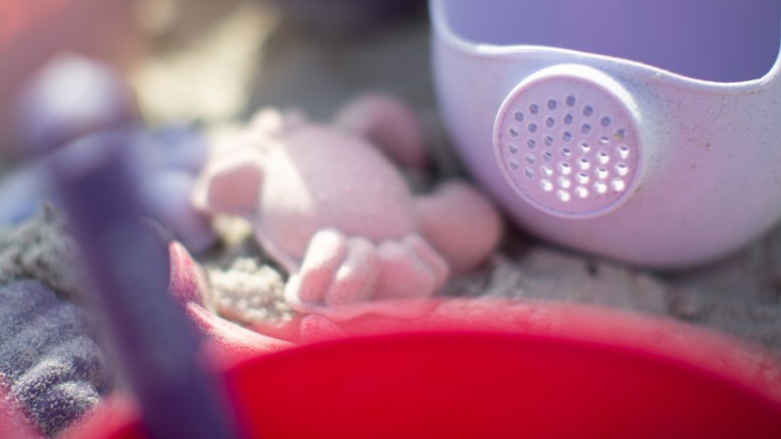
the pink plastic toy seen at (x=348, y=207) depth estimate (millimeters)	378
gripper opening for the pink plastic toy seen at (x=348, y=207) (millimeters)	90
